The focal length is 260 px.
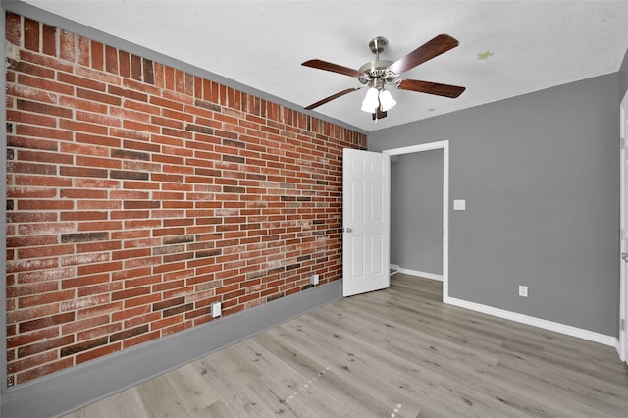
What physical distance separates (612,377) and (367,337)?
1774mm

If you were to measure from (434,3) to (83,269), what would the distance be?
271 cm

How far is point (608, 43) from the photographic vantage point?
1878 millimetres

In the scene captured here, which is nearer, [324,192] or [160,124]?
[160,124]

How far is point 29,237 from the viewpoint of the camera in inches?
58.9

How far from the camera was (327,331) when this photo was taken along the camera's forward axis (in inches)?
103

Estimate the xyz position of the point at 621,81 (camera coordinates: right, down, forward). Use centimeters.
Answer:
(260, -107, 218)

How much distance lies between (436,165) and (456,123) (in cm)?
125

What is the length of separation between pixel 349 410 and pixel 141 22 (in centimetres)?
279

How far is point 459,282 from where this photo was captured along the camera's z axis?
3.21 metres

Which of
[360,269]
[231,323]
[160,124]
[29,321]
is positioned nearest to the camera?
[29,321]

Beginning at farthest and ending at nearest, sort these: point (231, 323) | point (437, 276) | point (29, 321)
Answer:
point (437, 276), point (231, 323), point (29, 321)

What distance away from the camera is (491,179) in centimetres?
298

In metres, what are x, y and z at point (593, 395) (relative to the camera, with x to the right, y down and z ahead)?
(1.85, 1.24, 1.70)

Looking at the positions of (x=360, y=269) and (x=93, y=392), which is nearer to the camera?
(x=93, y=392)

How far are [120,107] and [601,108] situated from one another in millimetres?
4049

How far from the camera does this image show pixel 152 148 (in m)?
1.95

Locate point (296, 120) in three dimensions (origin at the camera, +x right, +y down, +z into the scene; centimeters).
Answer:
(-20, -104, 302)

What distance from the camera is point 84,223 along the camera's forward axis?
1.67 m

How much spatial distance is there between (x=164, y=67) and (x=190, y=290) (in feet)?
5.94

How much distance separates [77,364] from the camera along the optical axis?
1639mm

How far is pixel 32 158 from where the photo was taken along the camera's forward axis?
1508 millimetres
